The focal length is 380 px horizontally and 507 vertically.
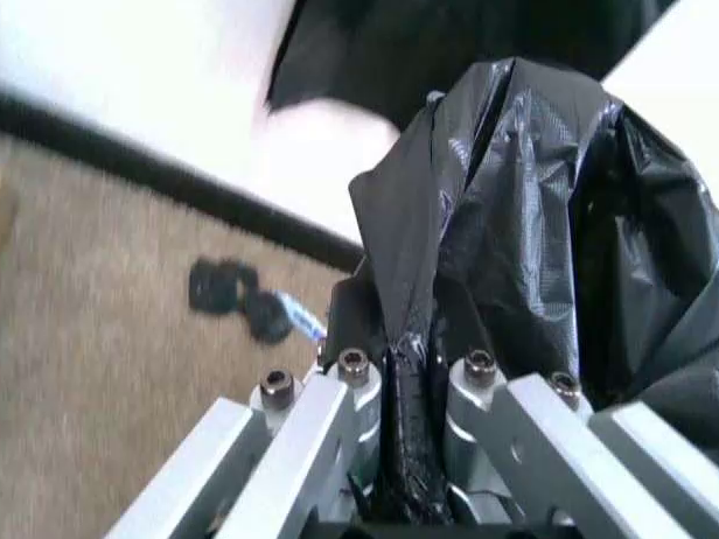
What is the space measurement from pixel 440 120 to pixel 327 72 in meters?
0.263

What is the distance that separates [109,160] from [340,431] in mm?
490

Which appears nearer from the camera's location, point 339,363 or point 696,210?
point 339,363

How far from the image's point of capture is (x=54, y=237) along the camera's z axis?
0.403m

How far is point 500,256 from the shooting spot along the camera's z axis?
0.134 meters

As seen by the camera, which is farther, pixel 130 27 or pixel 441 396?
pixel 130 27

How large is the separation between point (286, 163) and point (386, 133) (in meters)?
0.130

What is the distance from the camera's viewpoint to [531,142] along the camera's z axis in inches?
5.38

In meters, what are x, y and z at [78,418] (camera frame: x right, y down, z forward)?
(-0.267, 0.106, 0.355)

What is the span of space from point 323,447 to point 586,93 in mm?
140

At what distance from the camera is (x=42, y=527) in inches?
12.22

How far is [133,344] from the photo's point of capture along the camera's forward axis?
407mm

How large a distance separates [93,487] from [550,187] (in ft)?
1.342

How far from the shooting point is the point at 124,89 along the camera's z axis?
1.299 ft

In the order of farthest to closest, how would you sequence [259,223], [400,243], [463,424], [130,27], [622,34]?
[259,223] → [130,27] → [622,34] → [400,243] → [463,424]

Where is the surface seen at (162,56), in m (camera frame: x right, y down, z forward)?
(-0.197, -0.160, 0.377)

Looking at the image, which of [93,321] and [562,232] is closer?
[562,232]

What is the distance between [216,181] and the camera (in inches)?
19.19

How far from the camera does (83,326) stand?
0.388m

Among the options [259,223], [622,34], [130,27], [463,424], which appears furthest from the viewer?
[259,223]

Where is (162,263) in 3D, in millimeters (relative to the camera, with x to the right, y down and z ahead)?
(-240, -6, 460)

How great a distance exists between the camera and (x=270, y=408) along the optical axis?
0.084m

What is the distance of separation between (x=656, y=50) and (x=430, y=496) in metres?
0.497
